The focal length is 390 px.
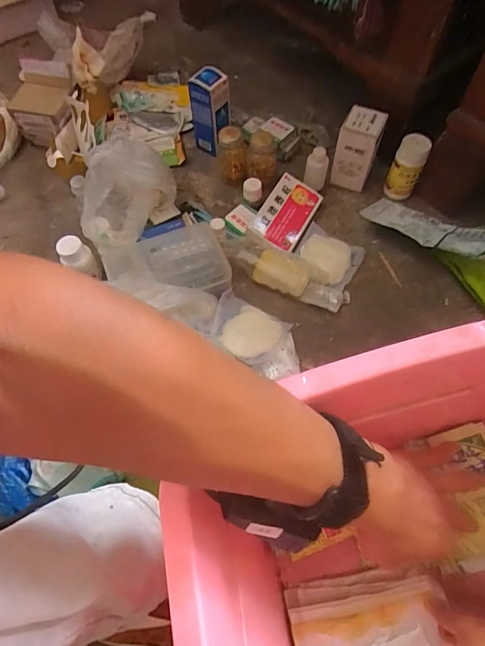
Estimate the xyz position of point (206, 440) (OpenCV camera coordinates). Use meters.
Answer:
(-0.015, 0.049, 0.163)

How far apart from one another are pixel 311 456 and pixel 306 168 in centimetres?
57.1

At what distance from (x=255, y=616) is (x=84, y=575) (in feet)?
0.415

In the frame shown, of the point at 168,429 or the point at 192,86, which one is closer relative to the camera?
the point at 168,429

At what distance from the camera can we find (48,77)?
2.417 feet

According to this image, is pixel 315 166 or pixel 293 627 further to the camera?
pixel 315 166

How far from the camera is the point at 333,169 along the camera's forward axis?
0.680 meters

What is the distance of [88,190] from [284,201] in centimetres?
31.0

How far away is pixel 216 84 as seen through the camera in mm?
637

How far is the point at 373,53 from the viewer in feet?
1.989

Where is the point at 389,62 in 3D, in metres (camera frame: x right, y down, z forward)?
(0.229, -0.405, 0.605)

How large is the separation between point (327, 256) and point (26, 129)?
63.3 centimetres

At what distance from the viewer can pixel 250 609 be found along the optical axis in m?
0.280

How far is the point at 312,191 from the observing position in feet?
2.211

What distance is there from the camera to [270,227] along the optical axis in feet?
2.090

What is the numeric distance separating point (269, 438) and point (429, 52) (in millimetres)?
651

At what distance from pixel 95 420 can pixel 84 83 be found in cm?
78.0

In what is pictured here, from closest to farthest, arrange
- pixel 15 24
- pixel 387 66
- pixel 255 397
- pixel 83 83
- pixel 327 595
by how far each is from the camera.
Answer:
pixel 255 397
pixel 327 595
pixel 387 66
pixel 83 83
pixel 15 24

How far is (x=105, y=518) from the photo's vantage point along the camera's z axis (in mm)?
325

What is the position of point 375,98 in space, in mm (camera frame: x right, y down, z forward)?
(225, -379, 658)

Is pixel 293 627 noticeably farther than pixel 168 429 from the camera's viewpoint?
Yes

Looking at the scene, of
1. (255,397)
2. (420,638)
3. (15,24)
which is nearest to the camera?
(255,397)

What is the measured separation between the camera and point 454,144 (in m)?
0.575
